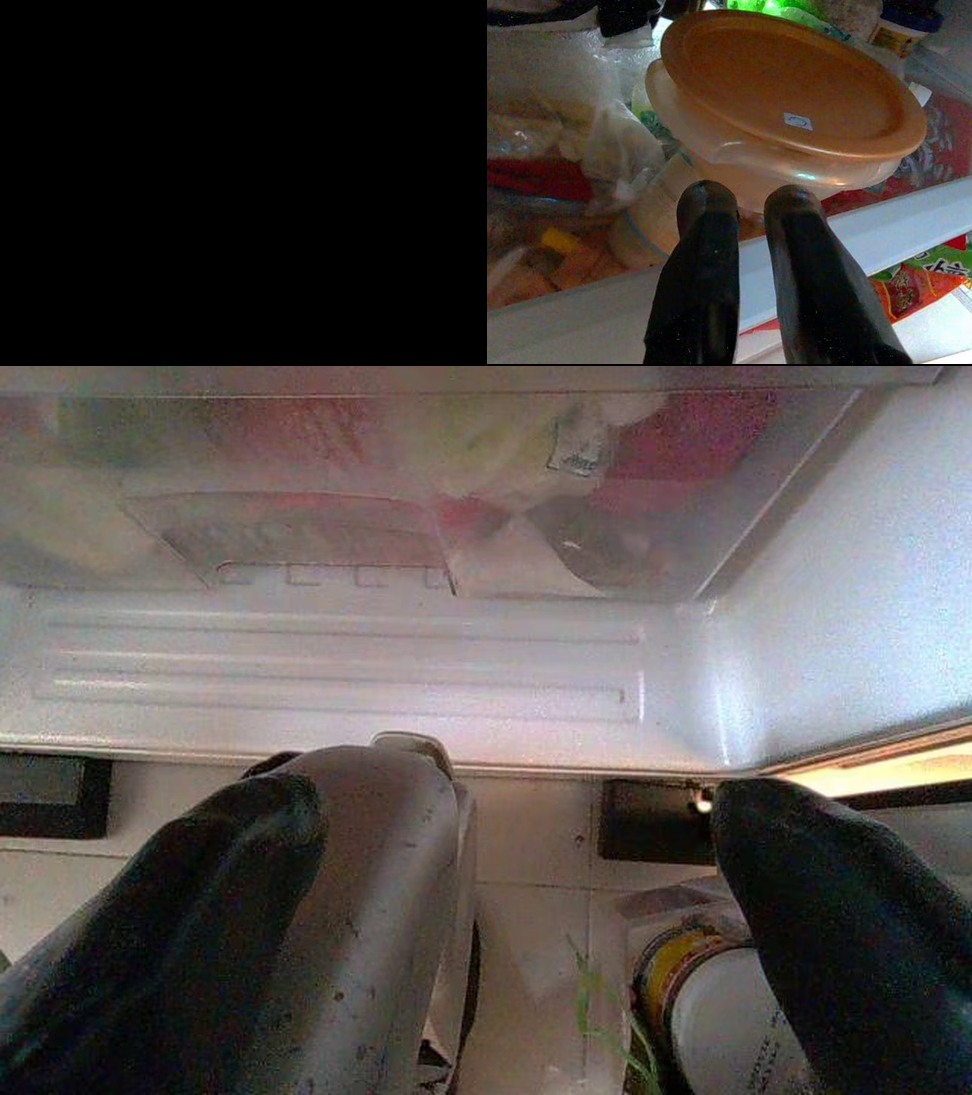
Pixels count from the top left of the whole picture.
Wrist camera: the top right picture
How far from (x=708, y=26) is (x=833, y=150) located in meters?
0.121

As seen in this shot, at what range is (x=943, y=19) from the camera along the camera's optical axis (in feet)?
1.263

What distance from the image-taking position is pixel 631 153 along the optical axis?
1.021ft

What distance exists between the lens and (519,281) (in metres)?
0.255

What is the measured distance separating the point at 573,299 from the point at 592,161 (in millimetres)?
231

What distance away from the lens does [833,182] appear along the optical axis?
13.9cm

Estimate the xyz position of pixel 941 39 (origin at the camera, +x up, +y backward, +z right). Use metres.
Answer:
(0.182, -0.390, 0.272)

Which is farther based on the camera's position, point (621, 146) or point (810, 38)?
point (621, 146)

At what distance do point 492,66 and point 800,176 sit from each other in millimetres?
303

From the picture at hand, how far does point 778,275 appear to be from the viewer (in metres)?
0.075

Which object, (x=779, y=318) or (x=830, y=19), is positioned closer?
(x=779, y=318)

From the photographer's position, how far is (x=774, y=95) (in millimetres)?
147

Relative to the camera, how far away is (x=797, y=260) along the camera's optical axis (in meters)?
0.067

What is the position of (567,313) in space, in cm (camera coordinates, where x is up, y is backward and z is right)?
(-4.5, -10.2, -5.5)

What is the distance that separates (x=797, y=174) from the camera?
0.138 meters

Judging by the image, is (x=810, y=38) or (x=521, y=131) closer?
(x=810, y=38)

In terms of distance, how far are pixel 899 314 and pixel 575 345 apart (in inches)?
14.71

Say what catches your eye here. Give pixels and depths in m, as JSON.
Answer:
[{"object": "orange lid", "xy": [790, 84], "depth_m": 0.164}]
